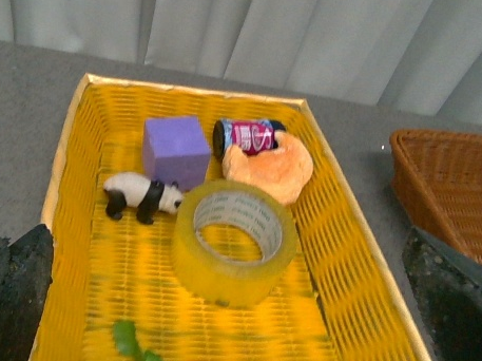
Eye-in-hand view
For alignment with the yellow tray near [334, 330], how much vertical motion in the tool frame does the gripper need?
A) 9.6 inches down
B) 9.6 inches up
A
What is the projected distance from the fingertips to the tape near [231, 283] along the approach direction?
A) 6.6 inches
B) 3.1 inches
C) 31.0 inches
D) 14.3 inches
A
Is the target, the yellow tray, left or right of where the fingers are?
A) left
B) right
B
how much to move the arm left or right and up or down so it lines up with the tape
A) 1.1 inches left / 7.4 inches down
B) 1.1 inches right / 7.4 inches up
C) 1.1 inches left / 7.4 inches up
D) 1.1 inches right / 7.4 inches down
D
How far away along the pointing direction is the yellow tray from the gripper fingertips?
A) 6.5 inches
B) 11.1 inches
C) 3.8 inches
A
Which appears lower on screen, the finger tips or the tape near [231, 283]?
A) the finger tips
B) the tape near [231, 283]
B
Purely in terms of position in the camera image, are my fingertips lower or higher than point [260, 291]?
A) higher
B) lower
A
